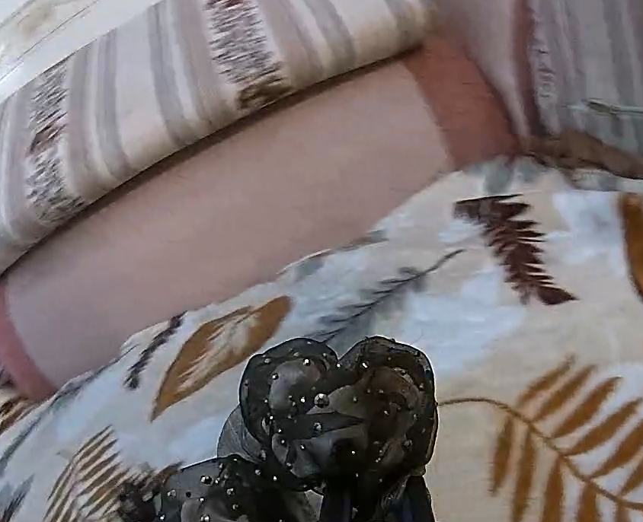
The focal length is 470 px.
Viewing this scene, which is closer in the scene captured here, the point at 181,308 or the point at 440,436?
the point at 440,436

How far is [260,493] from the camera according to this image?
11.0 cm

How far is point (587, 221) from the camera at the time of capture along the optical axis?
13.31 inches

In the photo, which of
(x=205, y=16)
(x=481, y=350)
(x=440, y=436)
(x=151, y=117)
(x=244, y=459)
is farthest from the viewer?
(x=205, y=16)

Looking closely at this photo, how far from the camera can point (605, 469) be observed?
0.174m

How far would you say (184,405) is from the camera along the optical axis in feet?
1.212

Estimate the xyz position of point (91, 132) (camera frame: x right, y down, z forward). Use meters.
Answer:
(-0.276, -0.167, 0.504)

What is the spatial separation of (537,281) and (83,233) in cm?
53.1

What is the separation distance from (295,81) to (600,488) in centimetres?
47.5

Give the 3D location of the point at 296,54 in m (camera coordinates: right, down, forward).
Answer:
(-0.031, -0.229, 0.479)

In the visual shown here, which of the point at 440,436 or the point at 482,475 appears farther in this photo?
the point at 440,436

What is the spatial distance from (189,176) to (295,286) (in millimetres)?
202

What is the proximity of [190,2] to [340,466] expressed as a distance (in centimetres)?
65.4

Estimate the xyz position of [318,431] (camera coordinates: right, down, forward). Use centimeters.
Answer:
(-0.1, 4.0, 10.6)

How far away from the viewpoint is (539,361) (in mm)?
248

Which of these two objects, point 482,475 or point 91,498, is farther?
point 91,498

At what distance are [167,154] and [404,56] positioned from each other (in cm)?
31.2

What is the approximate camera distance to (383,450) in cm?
10.3

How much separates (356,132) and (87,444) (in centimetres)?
44.7

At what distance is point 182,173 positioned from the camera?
550mm

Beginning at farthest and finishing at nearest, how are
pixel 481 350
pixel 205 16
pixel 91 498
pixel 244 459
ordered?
1. pixel 205 16
2. pixel 91 498
3. pixel 481 350
4. pixel 244 459

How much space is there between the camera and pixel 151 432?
356mm

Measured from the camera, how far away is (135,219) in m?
0.556
